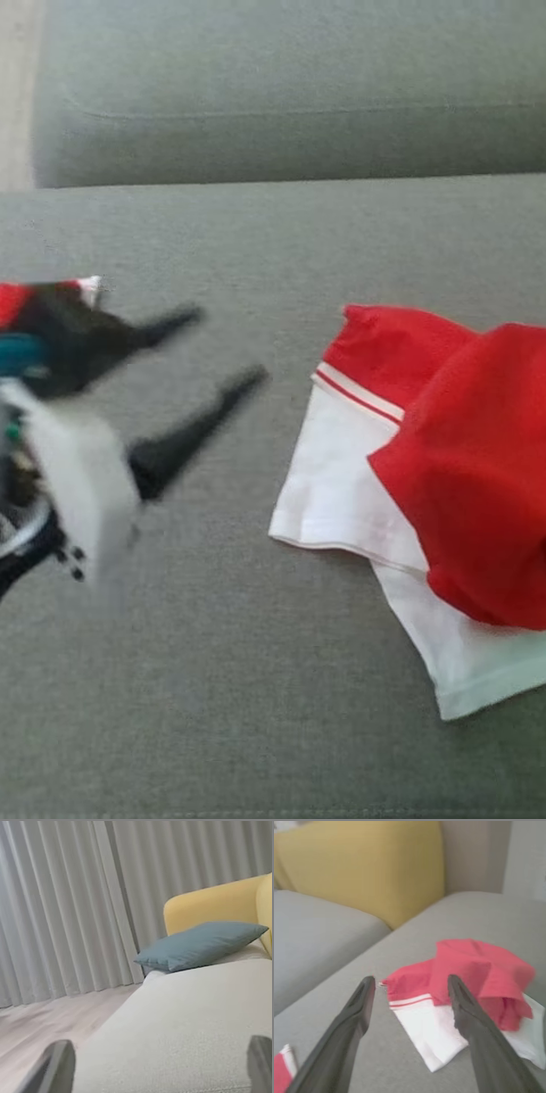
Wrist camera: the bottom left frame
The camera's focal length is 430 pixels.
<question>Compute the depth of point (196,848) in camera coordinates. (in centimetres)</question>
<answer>about 373.2 centimetres</answer>
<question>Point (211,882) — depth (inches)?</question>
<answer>about 147.1 inches</answer>
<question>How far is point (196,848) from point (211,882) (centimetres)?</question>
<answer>about 30.6 centimetres</answer>
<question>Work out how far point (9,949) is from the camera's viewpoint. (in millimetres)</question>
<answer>about 4210 millimetres</answer>
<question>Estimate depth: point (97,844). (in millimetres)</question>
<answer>about 3889 millimetres</answer>
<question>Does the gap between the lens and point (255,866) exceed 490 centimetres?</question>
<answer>no</answer>
